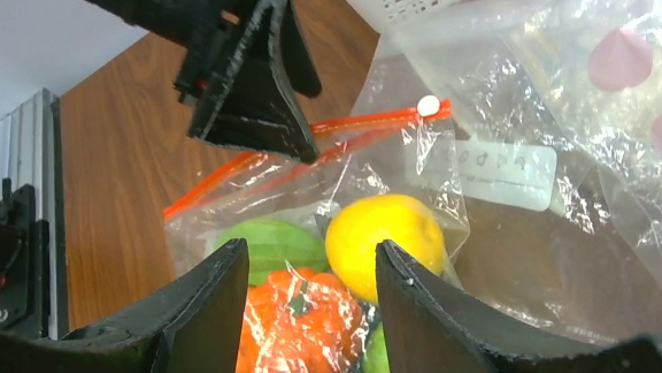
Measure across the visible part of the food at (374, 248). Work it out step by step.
True size ≈ 7.7 cm
Edge pixels: (332, 269), (436, 219)
Size in pixels = √((436 - 332)² + (269 - 219)²) = 115 px
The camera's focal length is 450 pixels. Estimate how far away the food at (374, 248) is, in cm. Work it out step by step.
Depth = focal length × true size / size in pixels = 450 × 7.7 / 115 = 30.1 cm
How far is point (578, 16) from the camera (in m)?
0.200
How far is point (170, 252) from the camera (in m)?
0.454
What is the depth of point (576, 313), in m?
0.266
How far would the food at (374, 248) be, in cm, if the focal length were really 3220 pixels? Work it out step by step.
Depth = focal length × true size / size in pixels = 3220 × 7.7 / 115 = 215.6 cm
